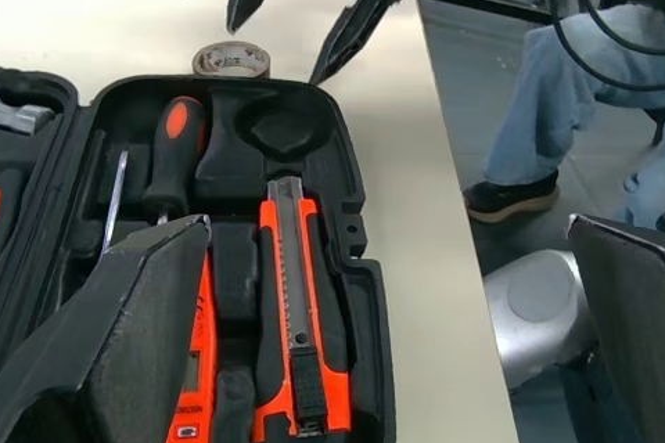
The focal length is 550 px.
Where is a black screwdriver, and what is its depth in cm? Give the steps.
Location: (178, 146)
Opposite edges: (152, 156), (194, 164)
Apparent span = sqrt((194 - 152)^2 + (164 - 156)^2) = 43 px
True span: about 2.1 cm
Distance from the camera = focal length * true span / apparent span = 550 * 2.1 / 43 = 26.9 cm
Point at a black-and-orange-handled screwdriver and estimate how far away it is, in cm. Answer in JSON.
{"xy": [305, 411], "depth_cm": 20.1}
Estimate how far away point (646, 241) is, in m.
0.079
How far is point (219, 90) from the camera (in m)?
0.329
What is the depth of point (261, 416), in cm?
20.3
